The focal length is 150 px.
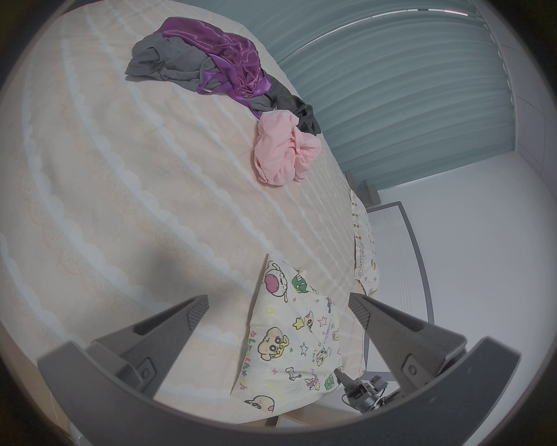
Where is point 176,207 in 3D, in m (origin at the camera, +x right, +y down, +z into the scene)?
(-0.115, -0.018, 0.151)

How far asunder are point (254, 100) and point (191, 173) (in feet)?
0.928

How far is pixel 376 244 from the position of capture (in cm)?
113.3

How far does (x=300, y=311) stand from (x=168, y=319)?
8.59 inches

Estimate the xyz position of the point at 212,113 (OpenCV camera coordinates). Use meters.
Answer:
(-0.117, -0.199, 0.222)

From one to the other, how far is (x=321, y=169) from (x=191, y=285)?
694mm

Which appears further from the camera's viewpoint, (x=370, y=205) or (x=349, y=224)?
(x=370, y=205)

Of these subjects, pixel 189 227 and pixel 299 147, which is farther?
pixel 299 147

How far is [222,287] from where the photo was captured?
175 mm

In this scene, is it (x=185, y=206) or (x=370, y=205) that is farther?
(x=370, y=205)

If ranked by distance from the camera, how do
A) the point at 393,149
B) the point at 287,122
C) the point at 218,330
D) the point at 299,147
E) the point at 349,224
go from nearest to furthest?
the point at 218,330
the point at 287,122
the point at 299,147
the point at 349,224
the point at 393,149

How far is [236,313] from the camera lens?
0.178m

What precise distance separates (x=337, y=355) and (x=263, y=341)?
35.5 cm

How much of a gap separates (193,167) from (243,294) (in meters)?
0.185

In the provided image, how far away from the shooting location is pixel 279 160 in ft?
0.844

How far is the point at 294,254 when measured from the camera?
1.043ft

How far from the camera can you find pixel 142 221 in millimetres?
119

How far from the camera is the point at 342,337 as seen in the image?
44.1cm

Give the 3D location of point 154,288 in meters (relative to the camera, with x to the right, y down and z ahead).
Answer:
(-0.118, 0.063, 0.112)

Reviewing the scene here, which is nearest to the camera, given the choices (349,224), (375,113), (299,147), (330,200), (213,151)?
(213,151)

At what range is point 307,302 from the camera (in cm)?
24.0

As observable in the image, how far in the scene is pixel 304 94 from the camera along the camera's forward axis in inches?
41.52

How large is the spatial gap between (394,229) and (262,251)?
136.9 centimetres
